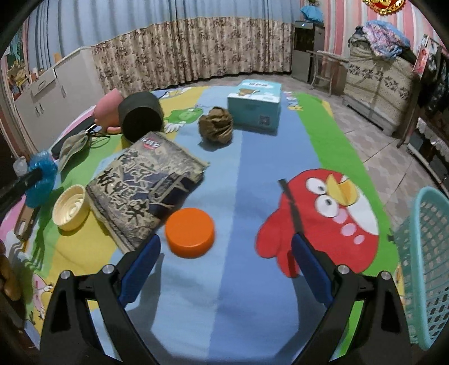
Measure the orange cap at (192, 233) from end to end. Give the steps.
True span: about 3.9 cm
Edges: (164, 233), (215, 233)
Span in the image = 215 - 164 = 51 px
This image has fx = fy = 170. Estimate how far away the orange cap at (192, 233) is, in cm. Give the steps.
Depth = focal length * true span / span in the image = 170 * 3.9 / 51 = 13.0 cm
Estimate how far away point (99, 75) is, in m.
1.295
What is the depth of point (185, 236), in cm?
12.2
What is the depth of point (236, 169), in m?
0.183
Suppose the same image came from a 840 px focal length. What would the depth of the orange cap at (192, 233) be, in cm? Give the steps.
Depth = focal length * true span / span in the image = 840 * 3.9 / 51 = 64.2 cm
